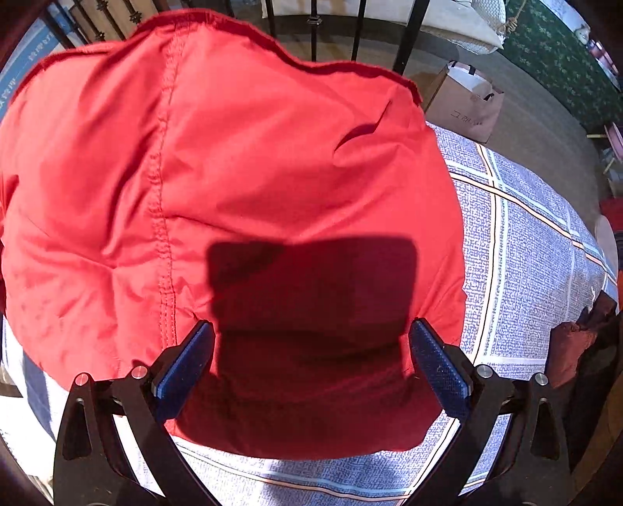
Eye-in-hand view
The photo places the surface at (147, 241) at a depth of 14.7 cm.
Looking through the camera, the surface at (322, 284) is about 14.7 cm away.
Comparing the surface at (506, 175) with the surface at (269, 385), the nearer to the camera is the surface at (269, 385).
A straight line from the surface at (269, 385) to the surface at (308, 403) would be 2.8 cm long.
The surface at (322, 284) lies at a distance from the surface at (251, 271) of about 4.5 cm.
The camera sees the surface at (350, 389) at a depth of 13.7 cm.
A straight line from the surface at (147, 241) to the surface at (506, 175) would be 34.0 cm long.
